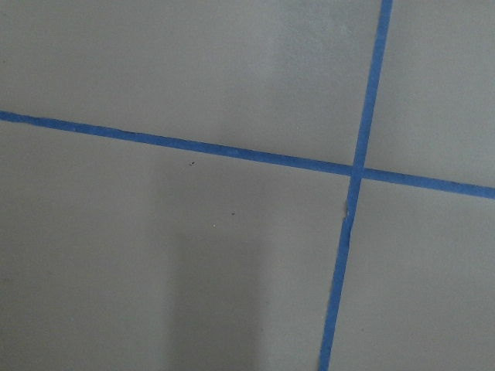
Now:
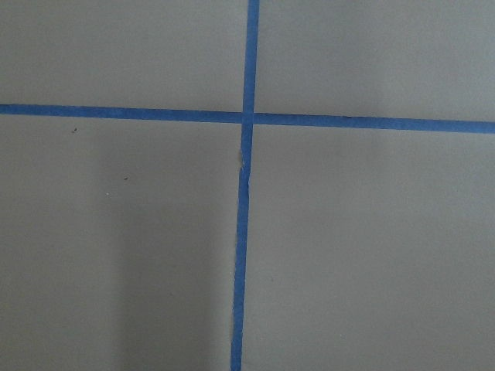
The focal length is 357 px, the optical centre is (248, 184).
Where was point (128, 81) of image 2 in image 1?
[248, 125]
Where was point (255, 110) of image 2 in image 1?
[365, 166]
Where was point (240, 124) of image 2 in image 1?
[349, 177]
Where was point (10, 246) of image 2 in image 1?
[117, 262]
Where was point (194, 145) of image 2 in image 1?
[302, 191]
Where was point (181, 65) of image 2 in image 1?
[299, 116]
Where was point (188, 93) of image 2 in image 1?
[303, 142]
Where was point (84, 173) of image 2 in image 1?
[196, 204]
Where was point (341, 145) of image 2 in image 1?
[445, 209]
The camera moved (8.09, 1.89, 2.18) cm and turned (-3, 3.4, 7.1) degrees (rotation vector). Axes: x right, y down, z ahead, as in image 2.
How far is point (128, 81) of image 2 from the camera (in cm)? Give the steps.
Match in image 1: (248, 125)
Lens distortion: small
Corrected for the turn = (248, 125) rotated by (3, -3.4, -7.1) degrees = (218, 107)
Shift in x = 218 - 128 = 90 px
Pixels from centre = 218 - 248 = -30 px
Depth = (focal length * move right - pixels from centre * move ahead) / shift = (357 * 8.09 - (-30) * 2.18) / 90 = (2888.13 - (-65.4)) / 90 = 2953.53 / 90 = 32.8 cm
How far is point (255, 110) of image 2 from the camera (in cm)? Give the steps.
Match in image 1: (365, 166)
Lens distortion: small
Corrected for the turn = (365, 166) rotated by (3, -3.4, -7.1) degrees = (338, 135)
Shift in x = 338 - 255 = 83 px
Pixels from centre = 338 - 248 = 90 px
Depth = (focal length * move right - pixels from centre * move ahead) / shift = (357 * 8.09 - 90 * 2.18) / 83 = (2888.13 - 196.2) / 83 = 2691.93 / 83 = 32.4 cm
